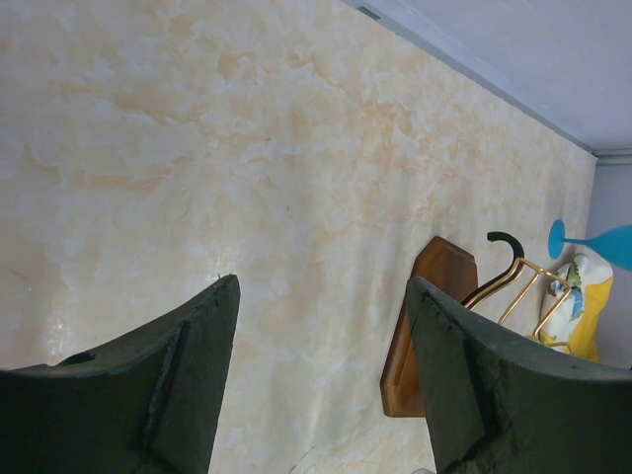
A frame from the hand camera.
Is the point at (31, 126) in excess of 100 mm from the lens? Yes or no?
Yes.

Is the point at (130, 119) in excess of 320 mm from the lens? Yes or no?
No.

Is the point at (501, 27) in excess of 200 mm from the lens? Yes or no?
Yes.

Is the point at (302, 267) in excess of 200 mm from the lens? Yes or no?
Yes.

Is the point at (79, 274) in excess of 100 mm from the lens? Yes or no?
Yes.

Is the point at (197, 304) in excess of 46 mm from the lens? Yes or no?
Yes.

